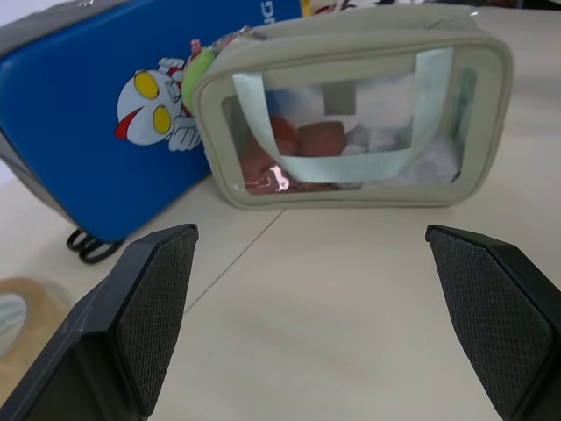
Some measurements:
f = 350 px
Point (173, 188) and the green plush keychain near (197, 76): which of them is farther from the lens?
point (173, 188)

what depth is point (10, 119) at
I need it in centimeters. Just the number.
24.8

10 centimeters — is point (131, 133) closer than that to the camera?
No.

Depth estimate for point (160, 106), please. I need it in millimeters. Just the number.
329

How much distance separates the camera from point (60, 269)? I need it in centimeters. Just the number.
35.2

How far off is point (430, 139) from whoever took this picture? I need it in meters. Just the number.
0.278

